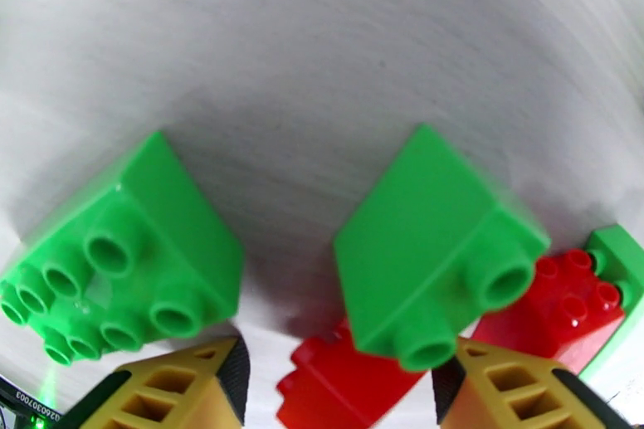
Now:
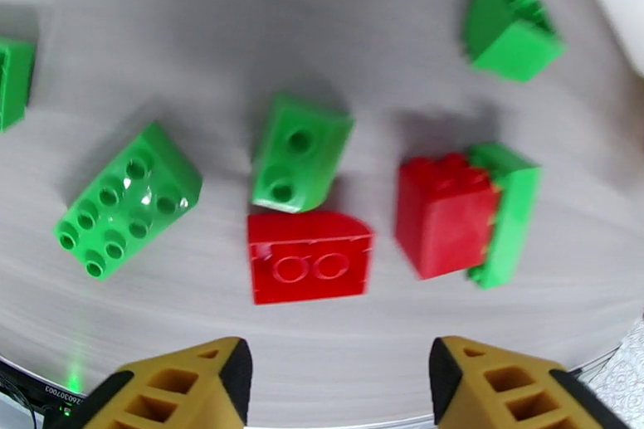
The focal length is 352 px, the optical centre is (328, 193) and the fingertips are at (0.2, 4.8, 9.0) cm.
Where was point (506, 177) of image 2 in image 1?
[636, 296]
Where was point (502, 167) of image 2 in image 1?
[632, 278]
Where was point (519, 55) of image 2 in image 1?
out of view
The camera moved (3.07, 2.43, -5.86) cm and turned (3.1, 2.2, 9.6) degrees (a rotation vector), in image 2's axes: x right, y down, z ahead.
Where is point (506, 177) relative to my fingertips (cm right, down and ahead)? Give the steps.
In image 1: (636, 296)
Lens distortion: too large to triangulate
Estimated depth: about 12.6 cm
Right of the camera: about 7.1 cm
Down from the camera: about -0.6 cm
From the fingertips = (right, down, depth) - fingertips = (7.1, -0.6, 12.6) - (0.2, 4.8, 9.0) = (6.9, -5.4, 3.6) cm
Is that point where the fingertips would close? no
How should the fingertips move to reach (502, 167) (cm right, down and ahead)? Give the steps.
In image 1: (632, 278)
Lens distortion: too large to triangulate
Estimated depth: about 13.0 cm
Right of the camera: about 7.1 cm
Down from the camera: about -1.1 cm
From the fingertips = (right, down, depth) - fingertips = (7.1, -1.1, 13.0) - (0.2, 4.8, 9.0) = (6.9, -5.9, 4.0) cm
Is that point where the fingertips would close? no
